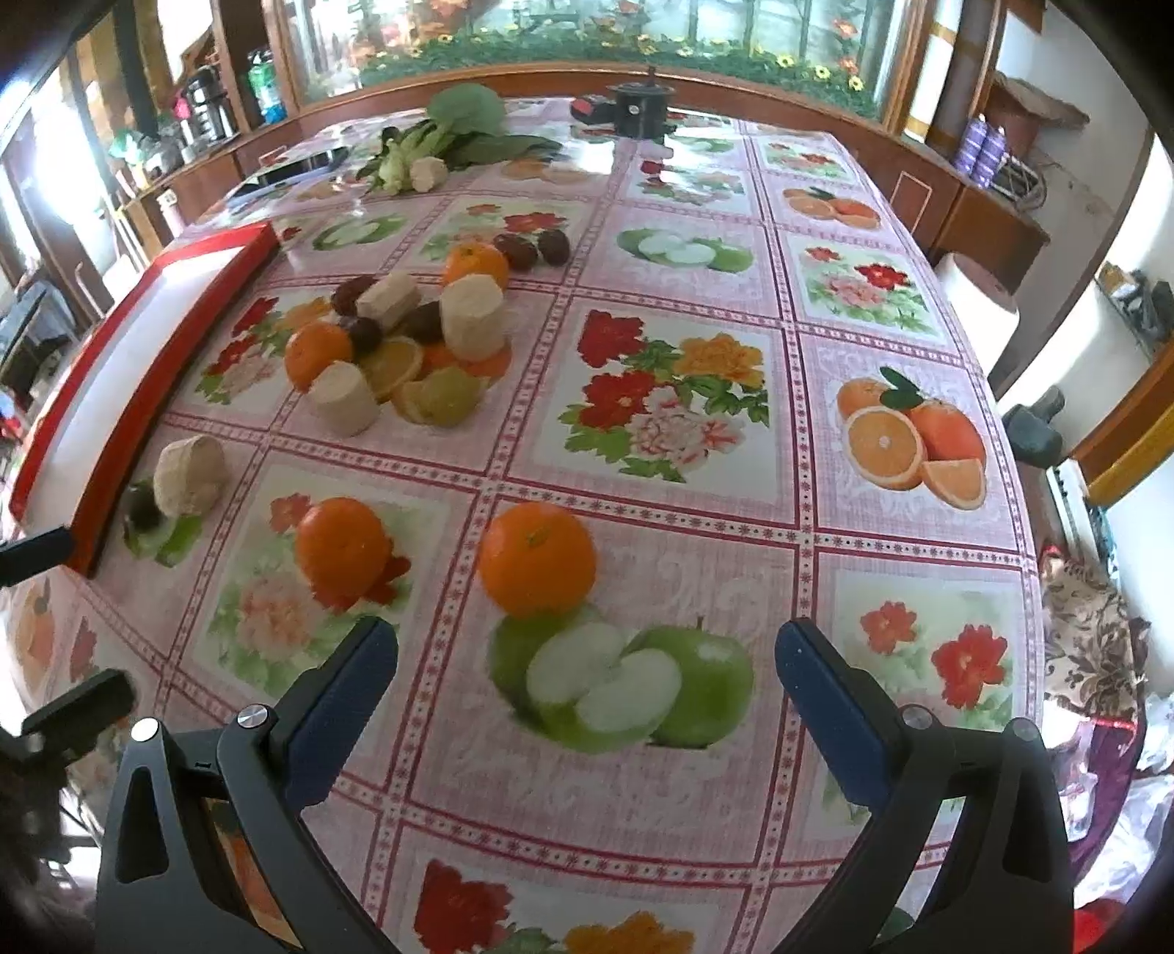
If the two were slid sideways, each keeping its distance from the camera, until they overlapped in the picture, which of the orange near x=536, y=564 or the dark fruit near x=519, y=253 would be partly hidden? The dark fruit
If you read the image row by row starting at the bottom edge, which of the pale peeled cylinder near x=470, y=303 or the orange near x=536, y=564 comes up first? The orange
